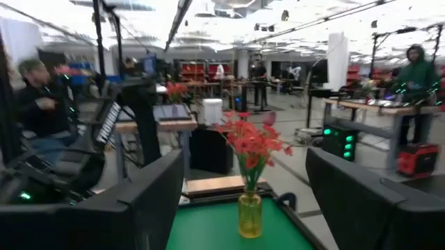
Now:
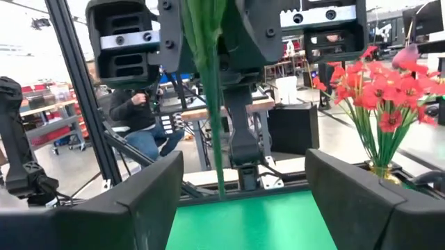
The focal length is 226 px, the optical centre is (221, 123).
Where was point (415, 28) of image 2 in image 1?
[312, 77]
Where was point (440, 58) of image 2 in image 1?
[326, 103]
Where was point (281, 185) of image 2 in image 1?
[188, 201]
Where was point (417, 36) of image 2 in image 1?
[312, 83]
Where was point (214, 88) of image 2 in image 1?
moved
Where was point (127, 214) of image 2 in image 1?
on the gripper
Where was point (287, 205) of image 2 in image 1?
[189, 218]
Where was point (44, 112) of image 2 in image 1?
out of view
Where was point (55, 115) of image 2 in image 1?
out of view
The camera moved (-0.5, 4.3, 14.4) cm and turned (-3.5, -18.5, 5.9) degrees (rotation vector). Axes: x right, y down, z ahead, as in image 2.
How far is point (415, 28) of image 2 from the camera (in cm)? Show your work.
Match in image 1: (312, 77)
Lens distortion: small
Without the rotation = (312, 77) rotated by (3.5, 18.5, -5.9) degrees = (408, 35)
Parallax in x = 408 − 415 = -7 px, too small to triangulate
Estimated depth ≈ 308.3 cm
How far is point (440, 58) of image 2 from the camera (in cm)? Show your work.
Match in image 1: (326, 103)
Lens distortion: small
Without the rotation = (326, 103) rotated by (3.5, 18.5, -5.9) degrees = (432, 64)
Parallax in x = 432 − 440 = -8 px, too small to triangulate
Estimated depth ≈ 295.3 cm
